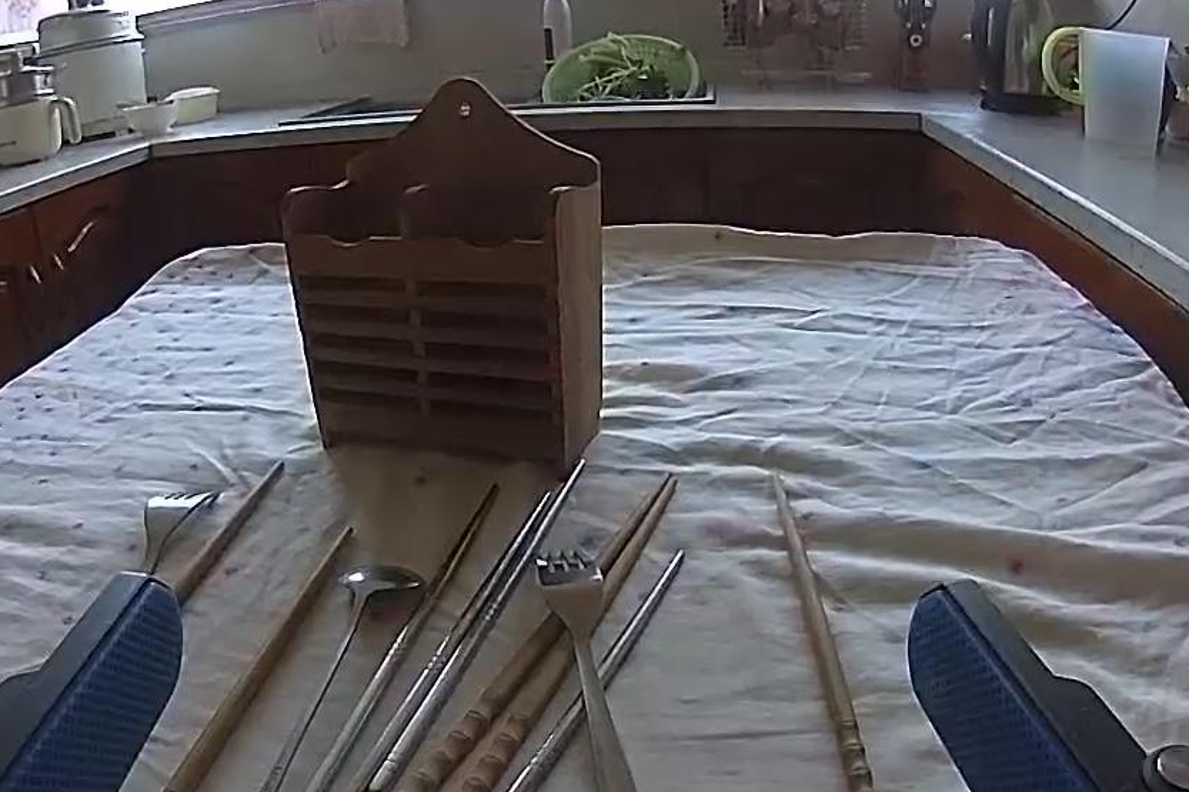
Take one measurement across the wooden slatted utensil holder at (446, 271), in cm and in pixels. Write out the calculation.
True size ~ 18.8 cm
Opposite edges: (442, 87), (442, 448)
Apparent size = 448 - 87 = 361 px
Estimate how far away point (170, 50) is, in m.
2.126
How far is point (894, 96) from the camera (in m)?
1.532
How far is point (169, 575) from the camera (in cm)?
35.2
